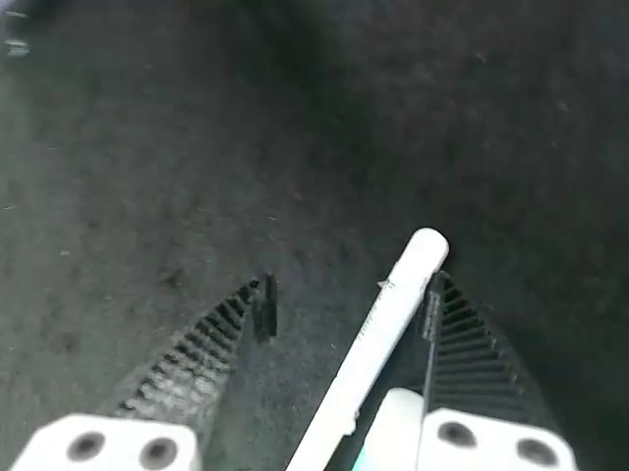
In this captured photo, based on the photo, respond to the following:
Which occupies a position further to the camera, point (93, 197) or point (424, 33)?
point (93, 197)

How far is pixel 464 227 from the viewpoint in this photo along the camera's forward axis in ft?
0.53

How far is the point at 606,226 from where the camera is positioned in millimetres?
143

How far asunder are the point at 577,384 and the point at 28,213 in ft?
0.92

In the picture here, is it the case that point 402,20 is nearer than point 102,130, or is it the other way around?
point 402,20

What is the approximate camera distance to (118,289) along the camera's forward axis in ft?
0.75

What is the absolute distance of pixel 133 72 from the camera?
22.0 centimetres

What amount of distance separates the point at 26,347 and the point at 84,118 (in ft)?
0.45

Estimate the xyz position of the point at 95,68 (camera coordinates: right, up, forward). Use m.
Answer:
(-0.117, 0.087, 0.230)

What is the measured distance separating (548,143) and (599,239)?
3.5 centimetres

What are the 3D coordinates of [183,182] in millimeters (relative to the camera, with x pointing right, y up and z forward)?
(-66, 26, 211)

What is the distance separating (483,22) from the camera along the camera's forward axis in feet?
0.51

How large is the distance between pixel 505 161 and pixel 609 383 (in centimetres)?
8.0

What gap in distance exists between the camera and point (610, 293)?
143 mm

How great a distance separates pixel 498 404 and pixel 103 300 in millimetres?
209

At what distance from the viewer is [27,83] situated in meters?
0.25

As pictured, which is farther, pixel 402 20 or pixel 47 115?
pixel 47 115

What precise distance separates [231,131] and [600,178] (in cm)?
14.5

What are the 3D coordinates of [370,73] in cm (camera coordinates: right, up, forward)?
(1.8, 6.3, 17.3)

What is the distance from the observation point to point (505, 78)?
0.503ft

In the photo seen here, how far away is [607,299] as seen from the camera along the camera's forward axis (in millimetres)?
143
